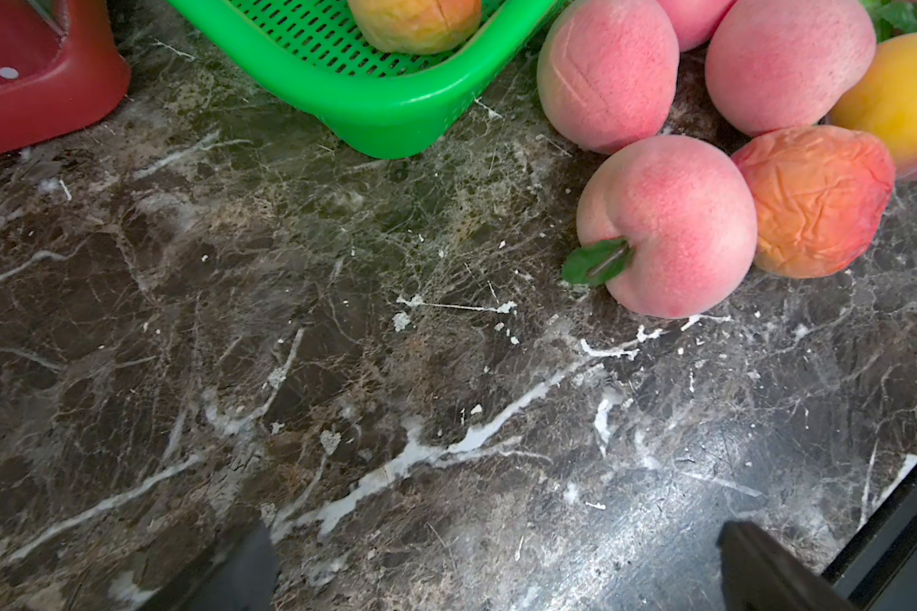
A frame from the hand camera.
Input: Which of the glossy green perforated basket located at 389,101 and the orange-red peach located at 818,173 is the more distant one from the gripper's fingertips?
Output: the orange-red peach
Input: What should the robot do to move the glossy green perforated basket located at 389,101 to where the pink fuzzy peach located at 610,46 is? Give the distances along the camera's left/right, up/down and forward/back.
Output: right: 4 inches, up: 2 inches and forward: 2 inches
